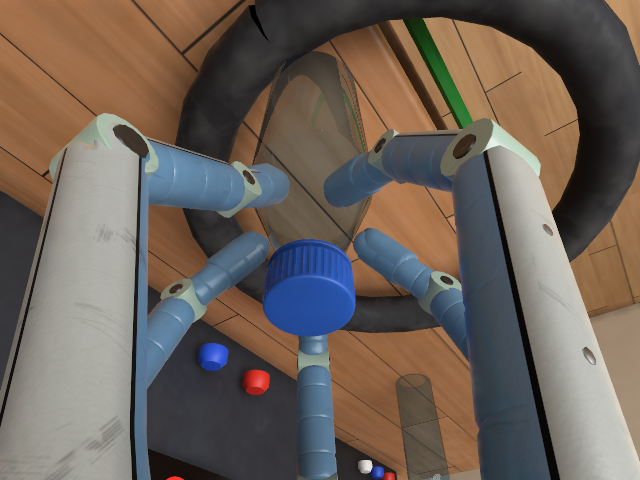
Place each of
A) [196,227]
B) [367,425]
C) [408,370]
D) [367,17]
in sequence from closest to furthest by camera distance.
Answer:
[367,17], [196,227], [408,370], [367,425]

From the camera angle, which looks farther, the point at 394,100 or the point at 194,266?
the point at 194,266

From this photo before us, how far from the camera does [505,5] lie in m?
0.31

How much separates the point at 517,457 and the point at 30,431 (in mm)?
48

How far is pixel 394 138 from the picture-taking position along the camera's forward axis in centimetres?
12.1

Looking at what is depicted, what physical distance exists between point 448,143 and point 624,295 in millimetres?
2356

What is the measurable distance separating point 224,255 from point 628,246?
2051 millimetres

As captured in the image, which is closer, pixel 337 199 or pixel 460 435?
pixel 337 199

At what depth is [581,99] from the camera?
14.58 inches

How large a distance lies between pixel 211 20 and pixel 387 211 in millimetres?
285

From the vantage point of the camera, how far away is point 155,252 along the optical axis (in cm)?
56.9

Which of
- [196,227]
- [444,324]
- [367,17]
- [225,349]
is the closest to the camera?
[444,324]

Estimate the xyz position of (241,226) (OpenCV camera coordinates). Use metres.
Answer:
(-0.102, -0.018, 0.535)

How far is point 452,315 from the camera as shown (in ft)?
0.46

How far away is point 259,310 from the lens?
2.172 feet

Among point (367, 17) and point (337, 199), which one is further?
point (367, 17)

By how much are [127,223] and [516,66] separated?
138.9 centimetres

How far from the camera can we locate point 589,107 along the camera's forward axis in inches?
14.63

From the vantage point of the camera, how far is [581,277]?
6.100ft

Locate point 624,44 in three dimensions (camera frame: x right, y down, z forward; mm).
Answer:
(245, -157, 331)

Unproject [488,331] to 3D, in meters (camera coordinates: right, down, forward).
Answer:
(0.021, 0.012, 0.052)

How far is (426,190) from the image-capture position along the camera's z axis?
1.619 feet

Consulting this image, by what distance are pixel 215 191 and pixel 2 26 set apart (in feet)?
1.34
